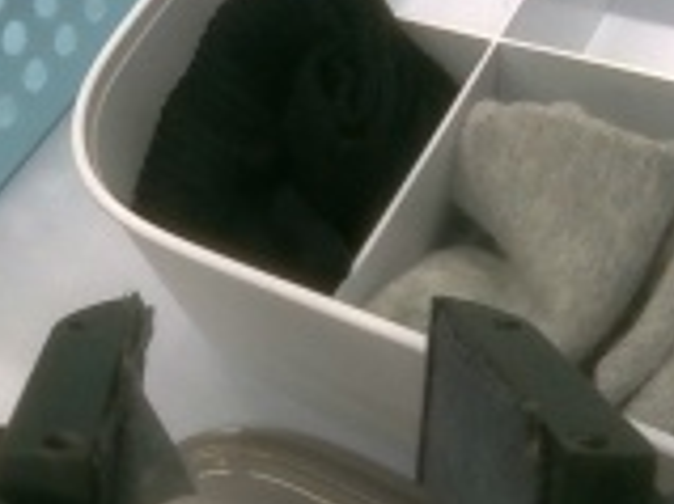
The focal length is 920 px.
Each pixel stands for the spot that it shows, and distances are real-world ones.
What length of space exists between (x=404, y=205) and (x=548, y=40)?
73 mm

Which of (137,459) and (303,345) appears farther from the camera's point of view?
(303,345)

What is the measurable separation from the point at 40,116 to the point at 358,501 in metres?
0.150

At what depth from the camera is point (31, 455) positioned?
0.068 metres

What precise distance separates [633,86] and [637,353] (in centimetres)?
5.6

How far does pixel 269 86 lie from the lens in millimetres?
191

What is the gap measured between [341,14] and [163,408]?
0.102 m

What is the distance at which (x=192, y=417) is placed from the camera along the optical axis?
0.222 m

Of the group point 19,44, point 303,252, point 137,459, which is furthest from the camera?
point 19,44

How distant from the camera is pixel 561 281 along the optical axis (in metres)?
0.164

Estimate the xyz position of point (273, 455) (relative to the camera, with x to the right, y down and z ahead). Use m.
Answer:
(-0.015, 0.047, 0.209)

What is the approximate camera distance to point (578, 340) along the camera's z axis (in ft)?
0.536

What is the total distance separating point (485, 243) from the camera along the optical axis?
19.5 centimetres

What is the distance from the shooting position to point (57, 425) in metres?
0.073

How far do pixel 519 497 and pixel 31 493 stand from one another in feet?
0.132

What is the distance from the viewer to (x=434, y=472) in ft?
0.339

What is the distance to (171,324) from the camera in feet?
0.775

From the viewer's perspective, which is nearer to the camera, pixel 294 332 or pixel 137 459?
pixel 137 459

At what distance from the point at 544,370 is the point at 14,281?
19.9 centimetres

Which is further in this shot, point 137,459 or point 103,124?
point 103,124

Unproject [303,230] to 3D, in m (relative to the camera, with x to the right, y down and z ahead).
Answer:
(-0.007, -0.004, 0.180)

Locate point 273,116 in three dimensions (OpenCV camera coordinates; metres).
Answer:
(-0.014, -0.028, 0.191)

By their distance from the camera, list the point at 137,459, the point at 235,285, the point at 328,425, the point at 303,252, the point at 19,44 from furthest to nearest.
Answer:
the point at 19,44, the point at 328,425, the point at 303,252, the point at 235,285, the point at 137,459
